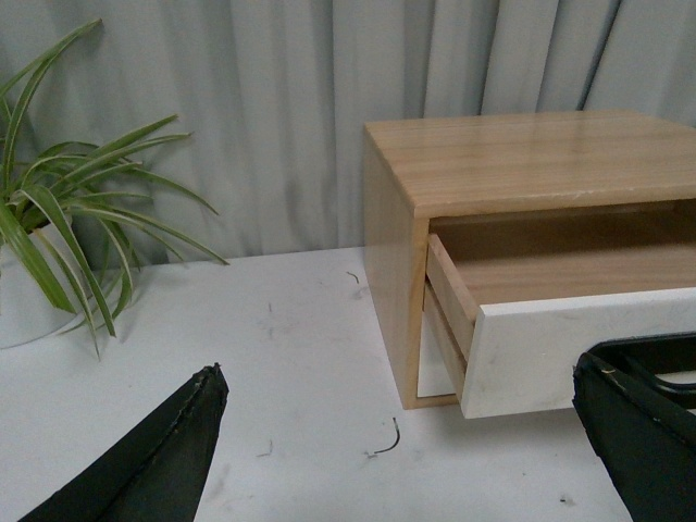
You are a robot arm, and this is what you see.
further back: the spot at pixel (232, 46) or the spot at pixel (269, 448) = spot at pixel (232, 46)
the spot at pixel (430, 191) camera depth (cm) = 32.1
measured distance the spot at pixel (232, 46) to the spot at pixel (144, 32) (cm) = 9.7
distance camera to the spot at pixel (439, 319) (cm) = 30.0
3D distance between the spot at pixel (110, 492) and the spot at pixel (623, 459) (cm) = 9.2
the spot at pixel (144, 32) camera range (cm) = 48.8
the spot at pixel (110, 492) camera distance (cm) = 6.3
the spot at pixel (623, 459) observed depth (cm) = 8.5
